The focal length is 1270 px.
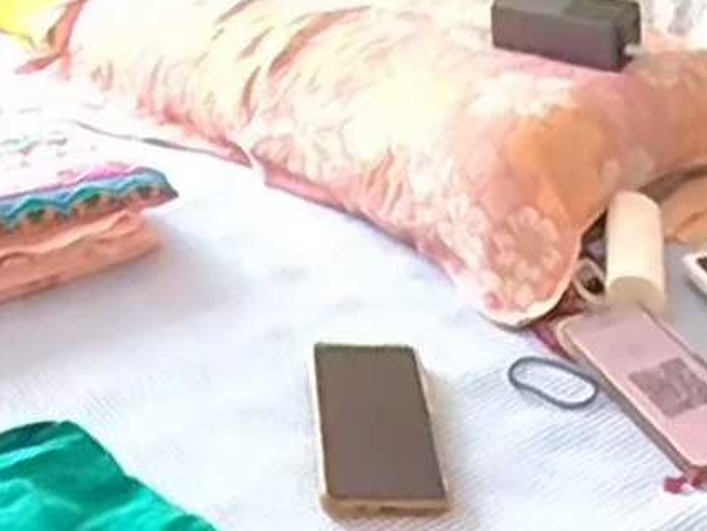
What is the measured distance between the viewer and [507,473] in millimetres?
786

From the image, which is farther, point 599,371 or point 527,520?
point 599,371

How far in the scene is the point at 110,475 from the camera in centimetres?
75.9

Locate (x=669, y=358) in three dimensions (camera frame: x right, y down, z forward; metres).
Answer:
(0.221, 0.065, 0.882)

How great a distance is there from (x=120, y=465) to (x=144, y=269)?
10.40 inches

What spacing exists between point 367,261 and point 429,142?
11.3cm

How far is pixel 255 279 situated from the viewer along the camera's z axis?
3.234ft

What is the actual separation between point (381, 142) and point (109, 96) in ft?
1.211

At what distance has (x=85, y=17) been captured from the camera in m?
1.374

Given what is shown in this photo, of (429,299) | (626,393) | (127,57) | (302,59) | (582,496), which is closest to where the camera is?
(582,496)

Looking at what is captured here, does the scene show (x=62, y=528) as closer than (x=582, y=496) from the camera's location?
Yes

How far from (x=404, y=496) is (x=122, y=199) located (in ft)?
1.200

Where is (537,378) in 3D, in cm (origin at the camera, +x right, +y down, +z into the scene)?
(12.9, 7.9, 88.3)

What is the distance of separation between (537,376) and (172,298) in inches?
11.12

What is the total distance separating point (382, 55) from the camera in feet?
3.763

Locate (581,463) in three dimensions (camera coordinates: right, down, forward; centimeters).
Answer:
(14.5, 12.6, 80.8)

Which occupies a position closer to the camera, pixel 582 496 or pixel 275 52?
pixel 582 496

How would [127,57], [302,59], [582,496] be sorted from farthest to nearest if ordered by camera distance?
[127,57] → [302,59] → [582,496]

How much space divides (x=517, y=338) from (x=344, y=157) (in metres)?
0.250

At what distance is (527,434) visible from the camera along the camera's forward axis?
824mm

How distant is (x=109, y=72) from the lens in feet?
4.326

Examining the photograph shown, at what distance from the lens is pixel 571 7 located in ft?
3.604

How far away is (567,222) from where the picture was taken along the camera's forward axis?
3.317 ft
